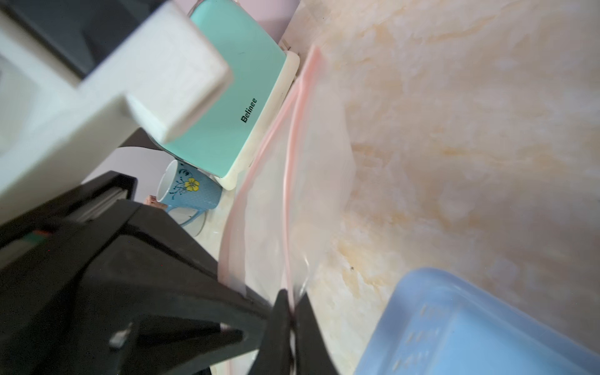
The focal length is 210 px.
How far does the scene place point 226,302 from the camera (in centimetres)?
8.9

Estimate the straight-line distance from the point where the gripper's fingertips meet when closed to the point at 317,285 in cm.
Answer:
14.9

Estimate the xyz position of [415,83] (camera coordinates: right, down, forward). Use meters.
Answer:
(0.137, -0.101, 0.234)

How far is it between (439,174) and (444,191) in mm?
15

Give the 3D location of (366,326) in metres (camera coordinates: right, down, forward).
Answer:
(0.065, 0.119, 0.184)

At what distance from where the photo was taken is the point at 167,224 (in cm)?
10.2

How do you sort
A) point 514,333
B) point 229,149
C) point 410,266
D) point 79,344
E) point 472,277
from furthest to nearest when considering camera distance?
point 229,149
point 410,266
point 472,277
point 514,333
point 79,344

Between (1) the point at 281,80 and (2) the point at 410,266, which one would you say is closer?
(2) the point at 410,266

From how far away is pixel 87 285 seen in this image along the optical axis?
0.209ft

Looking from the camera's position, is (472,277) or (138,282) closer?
(138,282)

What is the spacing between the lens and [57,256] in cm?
6.6

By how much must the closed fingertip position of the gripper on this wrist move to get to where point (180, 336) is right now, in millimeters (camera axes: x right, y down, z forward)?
(-54, 19, 5)

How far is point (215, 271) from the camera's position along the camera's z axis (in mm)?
99

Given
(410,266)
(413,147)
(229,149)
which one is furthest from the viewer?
(229,149)

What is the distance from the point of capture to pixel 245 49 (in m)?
0.342

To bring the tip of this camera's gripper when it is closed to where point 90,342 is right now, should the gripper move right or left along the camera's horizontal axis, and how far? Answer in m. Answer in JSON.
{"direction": "left", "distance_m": 0.067}

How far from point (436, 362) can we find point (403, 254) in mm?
69

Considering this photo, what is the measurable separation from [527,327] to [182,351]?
0.629 ft

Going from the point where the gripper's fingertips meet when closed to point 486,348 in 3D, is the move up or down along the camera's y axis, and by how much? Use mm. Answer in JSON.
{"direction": "down", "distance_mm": 48}

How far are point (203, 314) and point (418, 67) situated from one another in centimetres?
29.0

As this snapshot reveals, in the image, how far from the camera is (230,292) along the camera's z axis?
0.095 m

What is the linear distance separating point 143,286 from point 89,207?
60mm

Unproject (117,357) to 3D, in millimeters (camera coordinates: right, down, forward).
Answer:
(-66, 62, 79)

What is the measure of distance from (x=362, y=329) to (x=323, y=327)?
0.136 ft

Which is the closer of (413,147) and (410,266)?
(410,266)

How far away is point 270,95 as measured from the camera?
15.06 inches

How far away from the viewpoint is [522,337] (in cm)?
12.5
